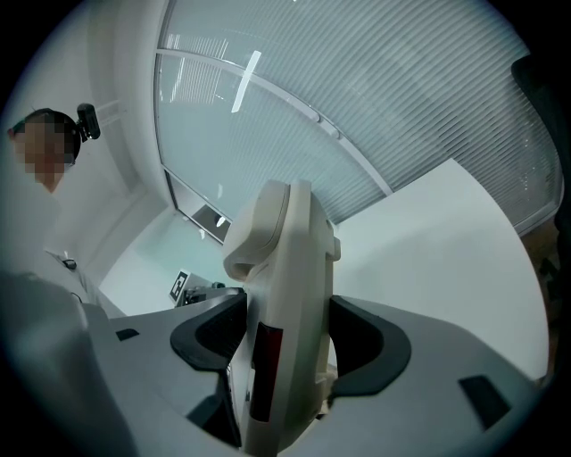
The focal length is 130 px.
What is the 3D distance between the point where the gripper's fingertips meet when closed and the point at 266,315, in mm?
36

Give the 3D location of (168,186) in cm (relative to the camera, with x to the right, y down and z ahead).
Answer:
(-146.4, -49.9, 132.9)

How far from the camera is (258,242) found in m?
0.09

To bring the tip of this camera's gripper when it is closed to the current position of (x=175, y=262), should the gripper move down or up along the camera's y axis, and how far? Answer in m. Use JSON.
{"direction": "down", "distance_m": 0.432}

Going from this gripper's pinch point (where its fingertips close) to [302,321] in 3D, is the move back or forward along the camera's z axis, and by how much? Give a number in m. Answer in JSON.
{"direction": "back", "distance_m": 0.038}

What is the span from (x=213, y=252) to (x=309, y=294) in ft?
6.89

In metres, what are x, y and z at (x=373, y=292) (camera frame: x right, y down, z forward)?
(0.229, 0.171, 0.295)

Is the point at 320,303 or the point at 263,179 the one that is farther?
the point at 263,179

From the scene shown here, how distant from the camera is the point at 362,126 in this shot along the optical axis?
0.38 metres

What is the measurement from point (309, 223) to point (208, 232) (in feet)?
7.20

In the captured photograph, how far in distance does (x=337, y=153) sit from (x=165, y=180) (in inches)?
71.89

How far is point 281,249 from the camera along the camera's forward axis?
0.08m

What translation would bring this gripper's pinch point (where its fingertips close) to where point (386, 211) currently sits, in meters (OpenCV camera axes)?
(0.356, -0.105, 0.294)

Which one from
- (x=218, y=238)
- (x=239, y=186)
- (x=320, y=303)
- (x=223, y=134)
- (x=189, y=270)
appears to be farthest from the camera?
(x=218, y=238)

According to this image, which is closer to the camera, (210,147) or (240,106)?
(240,106)

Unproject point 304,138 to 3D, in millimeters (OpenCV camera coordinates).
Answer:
(79, -367, 499)

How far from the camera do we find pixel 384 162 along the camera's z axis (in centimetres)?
42.9

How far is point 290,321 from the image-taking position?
0.221ft

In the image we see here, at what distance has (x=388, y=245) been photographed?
333mm

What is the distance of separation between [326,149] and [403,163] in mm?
312

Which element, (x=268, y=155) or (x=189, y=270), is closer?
(x=268, y=155)

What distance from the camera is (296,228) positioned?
3.39 inches

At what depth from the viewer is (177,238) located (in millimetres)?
1632

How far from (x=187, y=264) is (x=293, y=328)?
2.08m

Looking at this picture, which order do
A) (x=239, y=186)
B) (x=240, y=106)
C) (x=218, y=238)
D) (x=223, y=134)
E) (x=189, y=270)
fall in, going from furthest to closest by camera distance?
(x=218, y=238), (x=189, y=270), (x=239, y=186), (x=223, y=134), (x=240, y=106)

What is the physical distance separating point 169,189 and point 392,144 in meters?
2.14

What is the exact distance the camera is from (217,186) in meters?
0.94
